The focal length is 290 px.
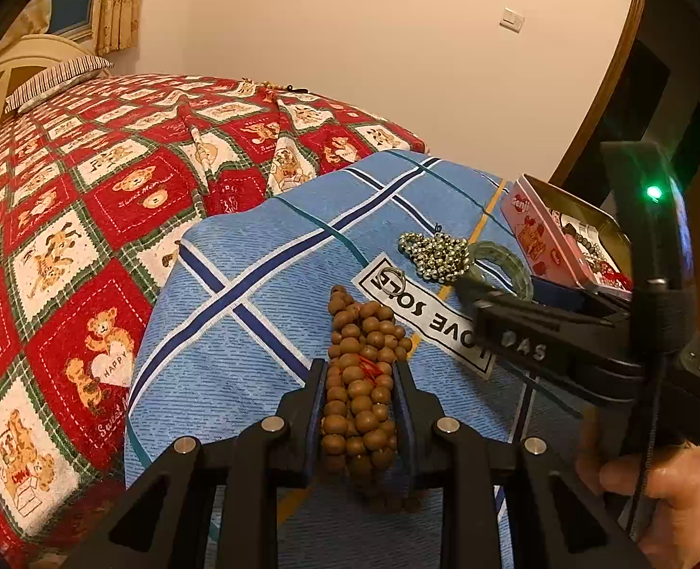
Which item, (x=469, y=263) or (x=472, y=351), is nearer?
(x=472, y=351)

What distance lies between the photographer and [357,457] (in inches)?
3.39

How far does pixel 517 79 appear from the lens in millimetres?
843

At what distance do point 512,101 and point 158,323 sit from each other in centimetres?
136.6

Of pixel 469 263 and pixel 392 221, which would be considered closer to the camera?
pixel 469 263

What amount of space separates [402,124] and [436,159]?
112.0 centimetres

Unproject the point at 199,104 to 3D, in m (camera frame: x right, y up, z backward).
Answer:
(-0.230, 0.275, -0.343)

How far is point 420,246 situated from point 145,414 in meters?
0.19

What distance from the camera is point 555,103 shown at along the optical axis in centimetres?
82.1

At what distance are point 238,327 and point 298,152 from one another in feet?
0.73

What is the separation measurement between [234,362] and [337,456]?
0.186ft

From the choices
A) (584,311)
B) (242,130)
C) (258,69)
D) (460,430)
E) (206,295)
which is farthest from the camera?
(258,69)

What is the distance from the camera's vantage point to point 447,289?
189 mm

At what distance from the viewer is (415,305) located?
0.17 meters

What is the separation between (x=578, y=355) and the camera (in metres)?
0.08

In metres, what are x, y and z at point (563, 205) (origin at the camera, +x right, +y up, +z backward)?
(0.265, 0.102, -0.286)

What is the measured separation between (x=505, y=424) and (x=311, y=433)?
11.4cm

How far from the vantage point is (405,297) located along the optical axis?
176 millimetres

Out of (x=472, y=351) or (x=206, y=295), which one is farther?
(x=472, y=351)

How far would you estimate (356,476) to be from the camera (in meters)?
0.09

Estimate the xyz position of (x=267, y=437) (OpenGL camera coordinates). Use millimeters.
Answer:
(-23, -42, -71)

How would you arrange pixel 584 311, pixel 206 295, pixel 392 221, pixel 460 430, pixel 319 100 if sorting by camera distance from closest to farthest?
1. pixel 460 430
2. pixel 206 295
3. pixel 584 311
4. pixel 392 221
5. pixel 319 100

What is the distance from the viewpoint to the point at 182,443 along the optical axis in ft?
0.21
